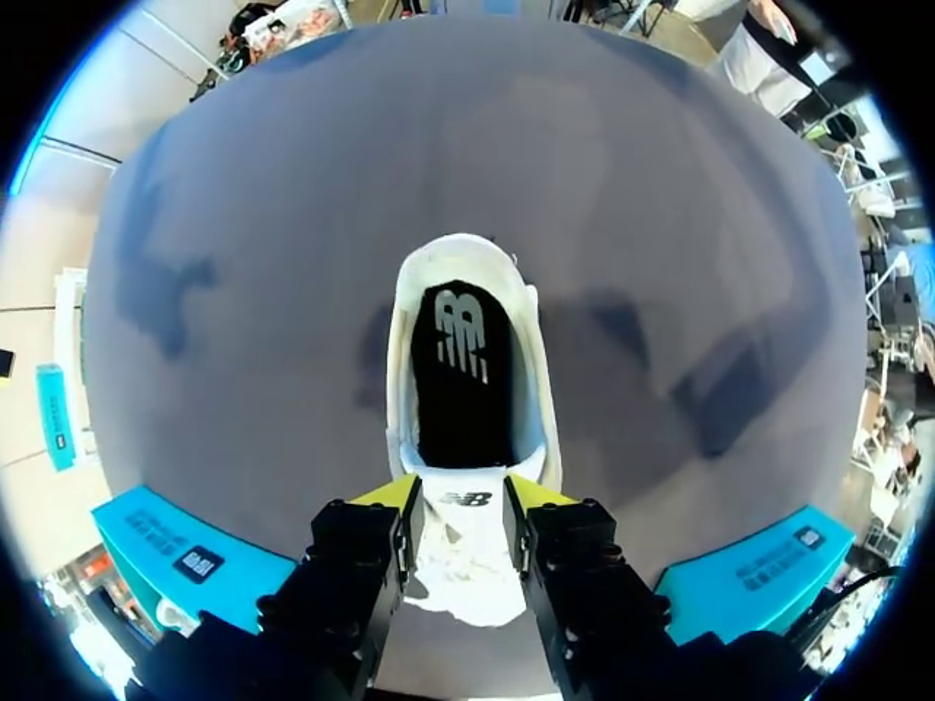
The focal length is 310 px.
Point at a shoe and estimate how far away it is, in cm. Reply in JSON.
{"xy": [469, 390], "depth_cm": 18.5}
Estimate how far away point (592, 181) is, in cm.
20.7
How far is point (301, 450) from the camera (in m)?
0.235
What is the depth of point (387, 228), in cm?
21.8
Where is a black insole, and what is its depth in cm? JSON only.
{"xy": [462, 346], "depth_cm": 18.3}
